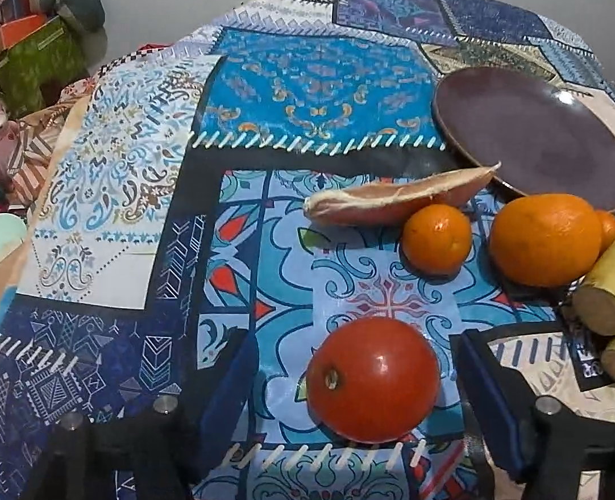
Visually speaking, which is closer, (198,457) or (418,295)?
(198,457)

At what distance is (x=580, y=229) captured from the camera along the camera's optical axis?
5.14 inches

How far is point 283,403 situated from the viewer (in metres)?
0.139

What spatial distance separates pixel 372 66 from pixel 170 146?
219 mm

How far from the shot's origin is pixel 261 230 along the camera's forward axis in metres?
0.192

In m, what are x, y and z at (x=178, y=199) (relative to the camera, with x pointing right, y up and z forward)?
(-0.087, 0.033, 0.221)

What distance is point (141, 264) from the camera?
0.646 feet

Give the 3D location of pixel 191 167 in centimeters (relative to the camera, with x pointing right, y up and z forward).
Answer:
(-8.3, 5.7, 23.4)

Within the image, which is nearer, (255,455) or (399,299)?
(255,455)

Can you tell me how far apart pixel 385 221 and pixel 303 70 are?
0.662ft

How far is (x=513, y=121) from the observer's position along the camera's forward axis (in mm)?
261

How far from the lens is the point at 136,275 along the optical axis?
0.193 m

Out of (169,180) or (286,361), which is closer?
(286,361)

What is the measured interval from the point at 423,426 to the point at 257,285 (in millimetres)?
103

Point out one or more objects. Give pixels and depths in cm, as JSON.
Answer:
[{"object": "tomato", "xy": [374, 379], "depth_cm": 10.7}, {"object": "plate", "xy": [573, 175], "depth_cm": 22.3}]

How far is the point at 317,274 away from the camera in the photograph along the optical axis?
17.4cm

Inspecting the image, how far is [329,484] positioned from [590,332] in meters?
0.158

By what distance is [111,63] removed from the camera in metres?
0.695
